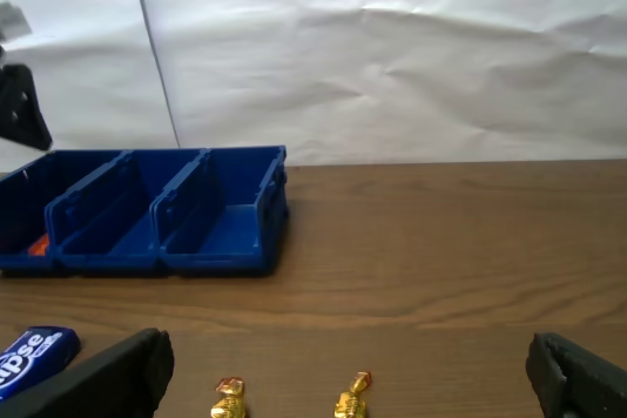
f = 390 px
1. Advance the TCP 66 cm along its approach direction: would it remain short of the blue three-compartment tray located at [180, 210]?
No.
2. So how far away from us is the blue wrapper located at [39, 356] in this picture? (in centimeters)
27.4 cm.
3. Report the horizontal and vertical correction that brings the gripper in line with the blue wrapper located at [39, 356]. (in centimeters)
Left 22.8 cm, down 14.5 cm.
